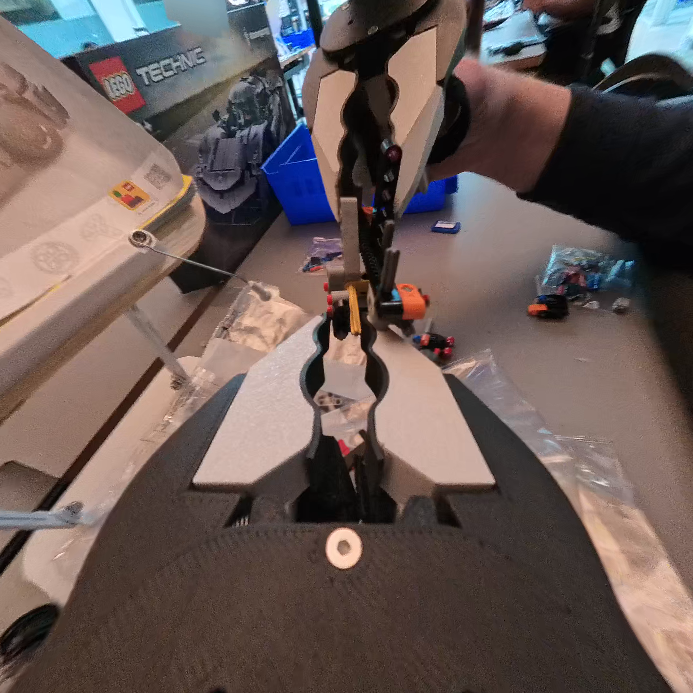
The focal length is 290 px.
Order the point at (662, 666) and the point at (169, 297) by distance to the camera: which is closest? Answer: The point at (662, 666)
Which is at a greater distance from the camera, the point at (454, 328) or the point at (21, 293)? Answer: The point at (454, 328)
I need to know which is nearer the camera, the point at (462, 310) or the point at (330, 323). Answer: The point at (330, 323)
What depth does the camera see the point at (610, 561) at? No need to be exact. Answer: Around 7 inches
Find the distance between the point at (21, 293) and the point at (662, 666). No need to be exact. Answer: Around 14 inches
